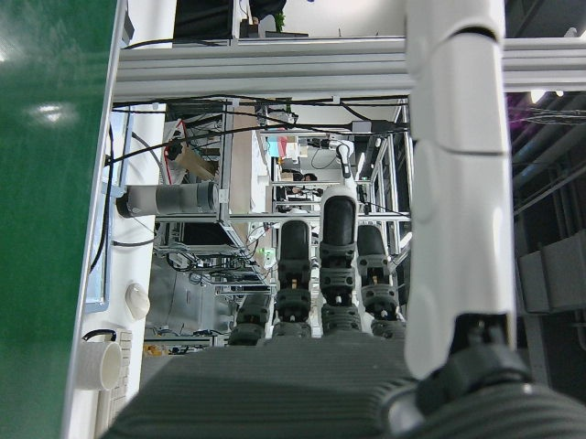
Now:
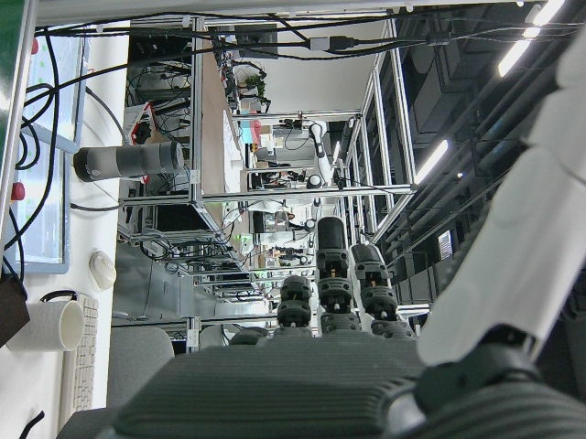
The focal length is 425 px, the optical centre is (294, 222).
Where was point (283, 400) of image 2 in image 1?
on the gripper
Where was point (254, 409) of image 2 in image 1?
on the gripper
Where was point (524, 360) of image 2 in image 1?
on the gripper
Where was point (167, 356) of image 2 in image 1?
hidden
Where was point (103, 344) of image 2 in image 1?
[135, 372]
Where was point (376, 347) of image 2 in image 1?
on the gripper
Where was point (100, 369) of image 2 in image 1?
hidden
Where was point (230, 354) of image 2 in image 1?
on the gripper
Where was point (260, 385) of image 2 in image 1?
on the gripper
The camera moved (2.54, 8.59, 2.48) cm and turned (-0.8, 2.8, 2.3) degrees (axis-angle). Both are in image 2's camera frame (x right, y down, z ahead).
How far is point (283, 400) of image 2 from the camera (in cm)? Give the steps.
In image 1: it moves with the camera, so can't triangulate
Estimated depth: about 10.9 cm
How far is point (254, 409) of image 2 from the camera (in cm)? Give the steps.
In image 1: it moves with the camera, so can't triangulate
Estimated depth: about 10.7 cm
